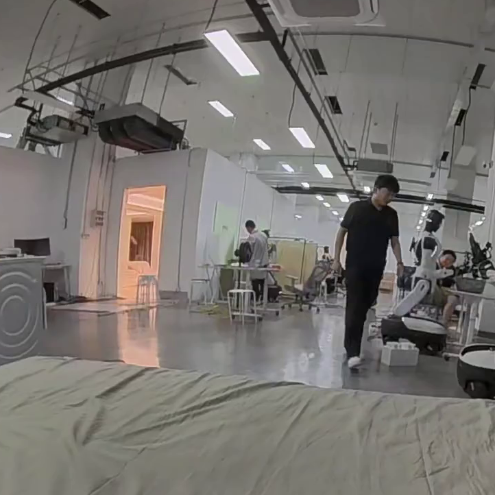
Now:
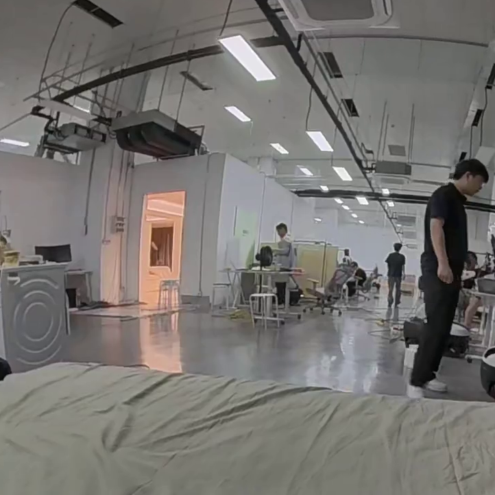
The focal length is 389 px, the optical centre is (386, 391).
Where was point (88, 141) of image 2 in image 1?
[70, 134]
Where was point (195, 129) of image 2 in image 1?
[177, 124]
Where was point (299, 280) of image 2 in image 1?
[278, 277]
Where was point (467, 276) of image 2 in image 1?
[445, 275]
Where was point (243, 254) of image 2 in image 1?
[222, 249]
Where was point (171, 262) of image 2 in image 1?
[150, 257]
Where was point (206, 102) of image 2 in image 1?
[190, 96]
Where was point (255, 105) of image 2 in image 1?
[238, 100]
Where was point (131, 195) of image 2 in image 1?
[112, 188]
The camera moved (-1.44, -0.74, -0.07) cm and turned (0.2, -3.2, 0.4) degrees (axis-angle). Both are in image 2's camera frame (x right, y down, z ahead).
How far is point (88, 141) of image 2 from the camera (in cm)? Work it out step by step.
Match in image 1: (70, 134)
Lens distortion: too large to triangulate
Estimated depth ≈ 471.4 cm
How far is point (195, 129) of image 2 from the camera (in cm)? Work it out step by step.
Match in image 1: (177, 124)
Lens distortion: too large to triangulate
Estimated depth ≈ 574.0 cm
